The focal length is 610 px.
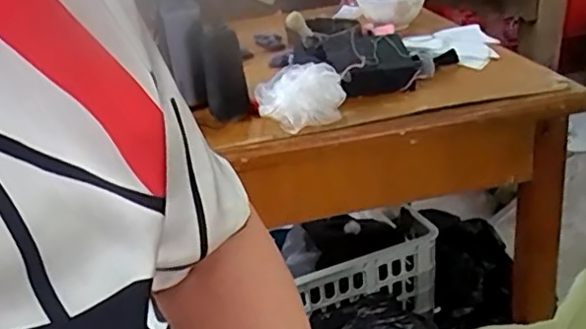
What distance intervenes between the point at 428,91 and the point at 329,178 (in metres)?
0.16

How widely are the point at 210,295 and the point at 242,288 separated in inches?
0.84

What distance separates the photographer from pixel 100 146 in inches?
9.32

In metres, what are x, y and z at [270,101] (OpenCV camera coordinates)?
(-0.025, -0.070, 0.687)

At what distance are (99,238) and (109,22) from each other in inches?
3.31

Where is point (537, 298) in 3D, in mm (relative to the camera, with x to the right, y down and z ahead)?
(336, 185, 840)

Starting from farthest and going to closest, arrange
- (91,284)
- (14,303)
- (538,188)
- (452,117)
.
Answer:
(538,188), (452,117), (91,284), (14,303)

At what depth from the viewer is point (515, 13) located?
4.767 ft

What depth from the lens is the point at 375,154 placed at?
698 millimetres

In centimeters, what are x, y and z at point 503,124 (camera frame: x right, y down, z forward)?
(23.7, -4.5, 68.7)

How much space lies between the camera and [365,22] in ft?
3.35

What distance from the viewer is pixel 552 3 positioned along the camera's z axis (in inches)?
55.35

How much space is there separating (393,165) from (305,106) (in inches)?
4.97

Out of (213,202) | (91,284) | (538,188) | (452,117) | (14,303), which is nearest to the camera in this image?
(14,303)

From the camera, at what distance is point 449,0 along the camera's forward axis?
147.7 centimetres

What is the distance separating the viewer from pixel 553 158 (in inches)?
29.59

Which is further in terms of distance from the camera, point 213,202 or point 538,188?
point 538,188

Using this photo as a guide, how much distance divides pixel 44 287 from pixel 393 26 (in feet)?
2.81

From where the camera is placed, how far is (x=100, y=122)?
237 millimetres

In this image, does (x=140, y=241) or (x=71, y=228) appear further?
(x=140, y=241)

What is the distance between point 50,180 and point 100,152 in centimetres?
2.8

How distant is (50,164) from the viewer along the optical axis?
21.6 centimetres
